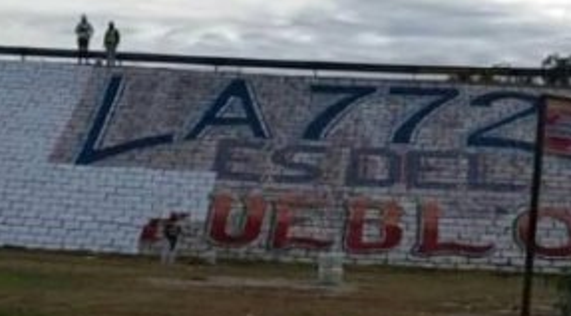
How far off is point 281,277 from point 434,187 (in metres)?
7.80

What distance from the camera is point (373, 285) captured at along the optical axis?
24703 mm

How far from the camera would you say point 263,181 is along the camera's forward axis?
33.5 meters

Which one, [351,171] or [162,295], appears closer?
[162,295]

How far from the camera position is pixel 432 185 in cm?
3307

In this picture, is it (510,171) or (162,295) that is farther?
(510,171)

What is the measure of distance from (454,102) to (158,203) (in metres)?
9.12

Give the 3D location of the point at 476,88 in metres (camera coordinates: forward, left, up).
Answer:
(37.11, -5.38, 1.96)

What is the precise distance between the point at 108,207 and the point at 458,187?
28.4 feet

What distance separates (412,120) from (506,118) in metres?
2.53

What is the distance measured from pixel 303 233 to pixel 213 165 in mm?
3639

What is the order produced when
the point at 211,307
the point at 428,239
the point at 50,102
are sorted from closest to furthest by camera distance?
the point at 211,307 < the point at 428,239 < the point at 50,102

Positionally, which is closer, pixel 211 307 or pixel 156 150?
pixel 211 307

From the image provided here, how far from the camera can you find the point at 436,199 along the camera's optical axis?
3265 cm

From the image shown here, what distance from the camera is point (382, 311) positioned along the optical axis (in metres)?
18.4

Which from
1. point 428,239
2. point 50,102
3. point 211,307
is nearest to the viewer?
point 211,307

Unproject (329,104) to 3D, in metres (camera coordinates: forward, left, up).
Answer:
(36.76, -1.22, 1.49)

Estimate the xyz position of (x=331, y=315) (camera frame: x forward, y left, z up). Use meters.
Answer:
(17.39, -0.60, -2.07)

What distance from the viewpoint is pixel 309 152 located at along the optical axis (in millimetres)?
34561

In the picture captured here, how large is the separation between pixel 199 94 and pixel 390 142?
19.5 ft

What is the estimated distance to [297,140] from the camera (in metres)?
35.1

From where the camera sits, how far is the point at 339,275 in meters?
24.3

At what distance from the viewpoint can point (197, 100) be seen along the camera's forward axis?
37.1 metres
